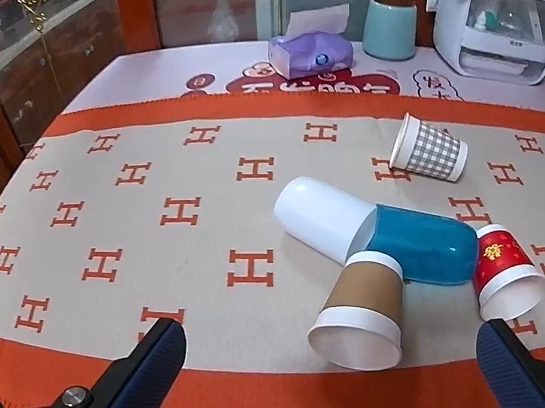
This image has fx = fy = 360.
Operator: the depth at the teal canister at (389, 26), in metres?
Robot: Approximately 0.626 metres.
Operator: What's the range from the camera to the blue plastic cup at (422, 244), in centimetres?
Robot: Approximately 30.9 centimetres.
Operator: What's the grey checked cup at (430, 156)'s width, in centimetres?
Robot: Approximately 6.3 centimetres.
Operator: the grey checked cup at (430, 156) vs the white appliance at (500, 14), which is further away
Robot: The white appliance.
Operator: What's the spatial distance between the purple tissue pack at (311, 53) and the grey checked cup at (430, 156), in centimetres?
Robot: Approximately 32.6 centimetres.
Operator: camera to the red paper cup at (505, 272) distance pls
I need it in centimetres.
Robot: Approximately 28.1 centimetres.
